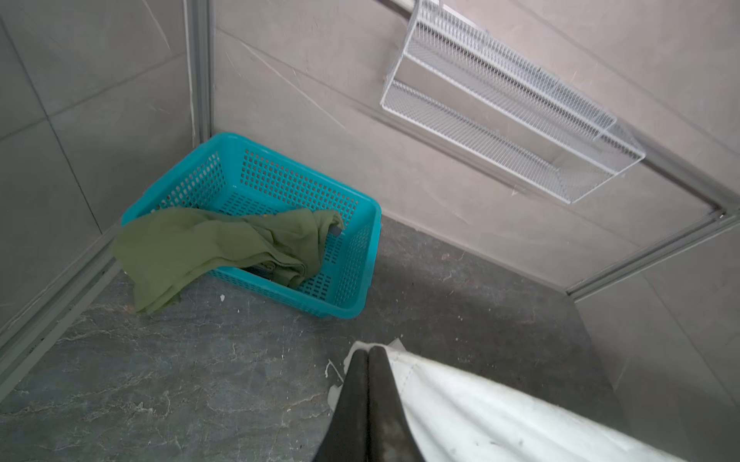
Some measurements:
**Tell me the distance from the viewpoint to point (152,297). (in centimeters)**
33.9 centimeters

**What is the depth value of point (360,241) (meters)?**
0.545 meters

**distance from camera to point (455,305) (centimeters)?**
62.4 centimeters

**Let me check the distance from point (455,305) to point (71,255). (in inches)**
28.3 inches

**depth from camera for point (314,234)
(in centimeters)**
53.1 centimeters

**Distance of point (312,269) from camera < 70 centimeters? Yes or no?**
Yes

